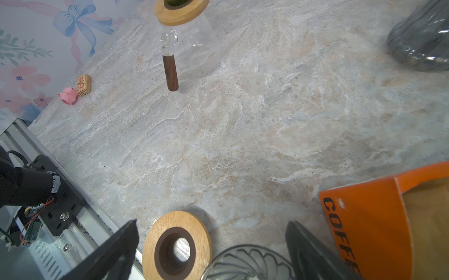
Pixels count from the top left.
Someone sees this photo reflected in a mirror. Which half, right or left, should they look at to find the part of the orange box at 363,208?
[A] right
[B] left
[B] left
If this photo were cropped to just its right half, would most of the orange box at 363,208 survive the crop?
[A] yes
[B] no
[A] yes
